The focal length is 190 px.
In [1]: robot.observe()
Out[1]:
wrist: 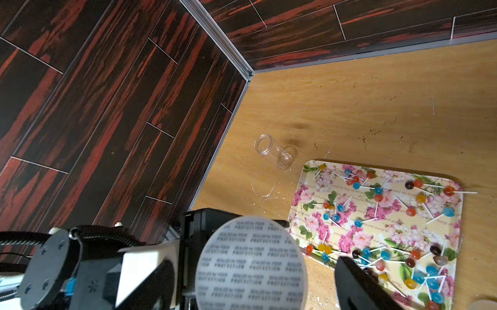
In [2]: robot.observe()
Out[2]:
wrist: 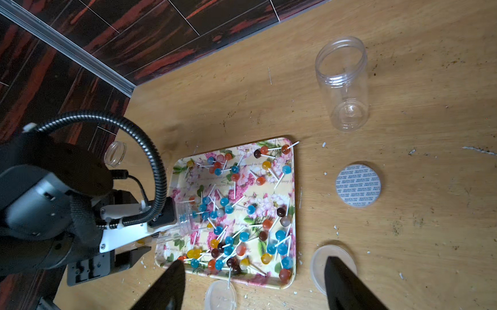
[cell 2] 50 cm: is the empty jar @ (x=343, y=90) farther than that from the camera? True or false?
false
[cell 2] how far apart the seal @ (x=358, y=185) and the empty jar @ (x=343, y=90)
about 11.6 cm
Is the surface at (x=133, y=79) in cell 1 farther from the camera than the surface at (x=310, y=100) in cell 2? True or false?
true
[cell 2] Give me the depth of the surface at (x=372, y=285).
about 21.6 cm
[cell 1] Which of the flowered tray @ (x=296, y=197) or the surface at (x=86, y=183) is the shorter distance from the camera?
the flowered tray @ (x=296, y=197)
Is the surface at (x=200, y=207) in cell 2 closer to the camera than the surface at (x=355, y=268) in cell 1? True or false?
false
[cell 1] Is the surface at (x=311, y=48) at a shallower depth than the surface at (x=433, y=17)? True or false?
false
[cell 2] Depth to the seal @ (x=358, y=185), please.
about 25.0 cm
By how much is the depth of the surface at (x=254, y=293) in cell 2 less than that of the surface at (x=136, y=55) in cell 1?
34.4 cm
